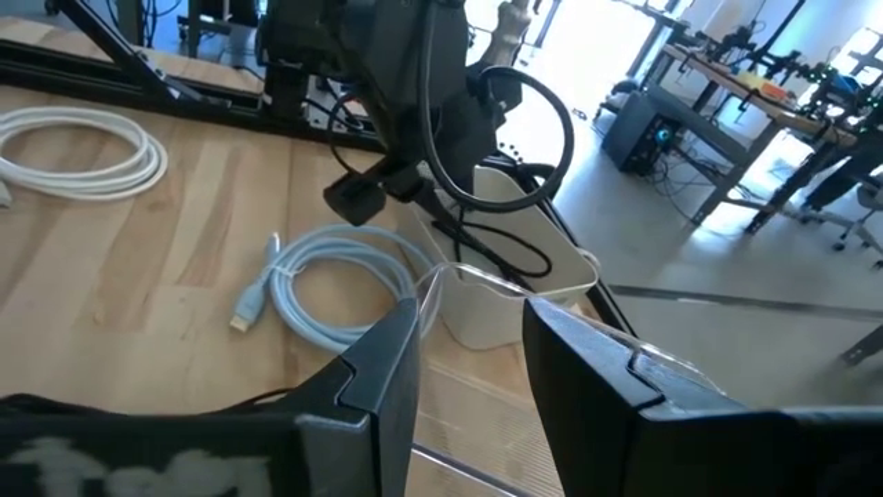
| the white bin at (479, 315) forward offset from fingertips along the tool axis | 9.9 inches |
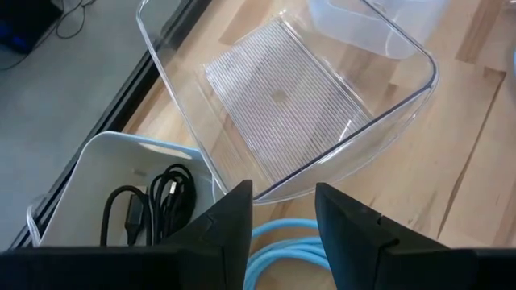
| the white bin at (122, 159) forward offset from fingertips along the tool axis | 5.8 inches |
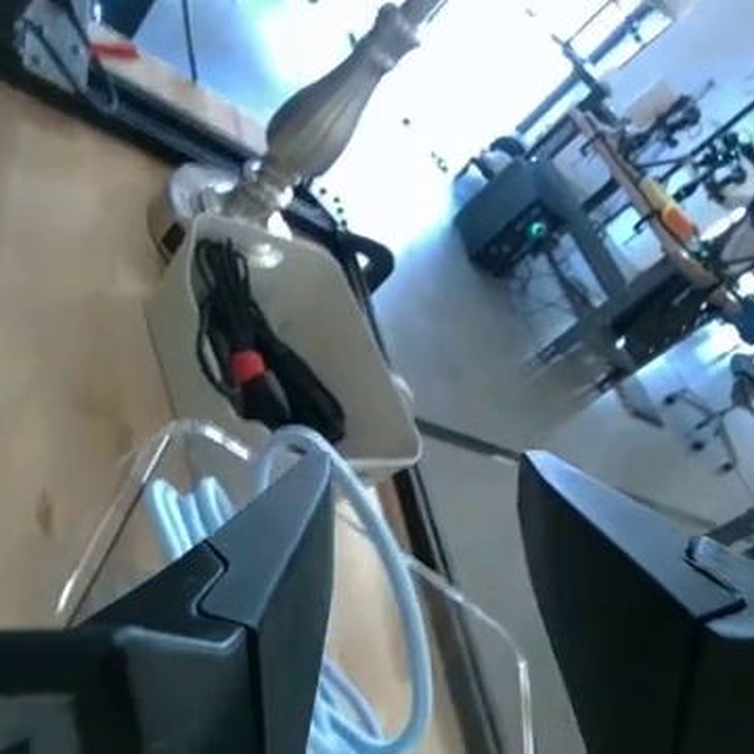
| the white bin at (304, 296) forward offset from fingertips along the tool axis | 17.0 inches |
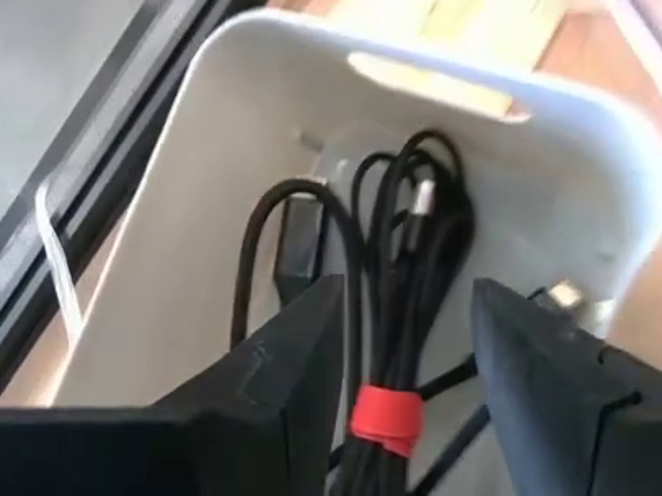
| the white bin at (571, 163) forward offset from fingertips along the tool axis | 2.7 inches |
